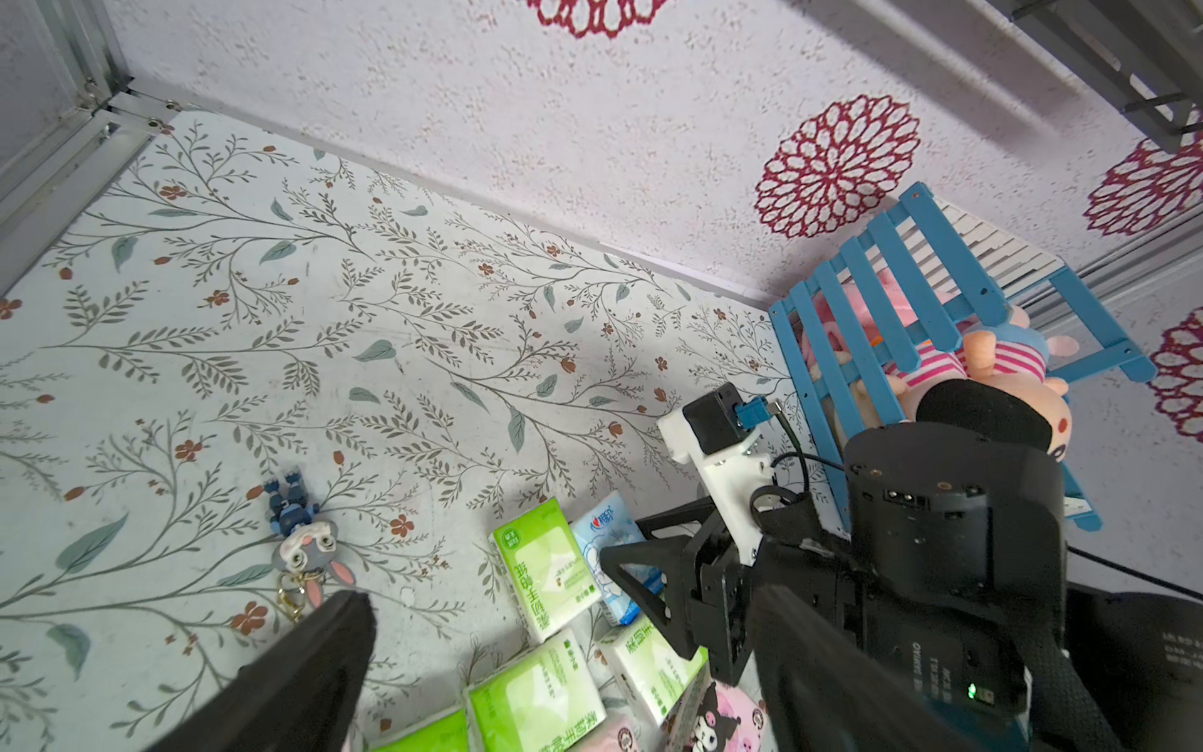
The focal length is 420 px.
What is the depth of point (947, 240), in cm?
41.9
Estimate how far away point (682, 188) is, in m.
0.516
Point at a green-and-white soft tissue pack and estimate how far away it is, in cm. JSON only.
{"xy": [653, 675], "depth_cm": 29.8}
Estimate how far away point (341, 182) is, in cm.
42.0
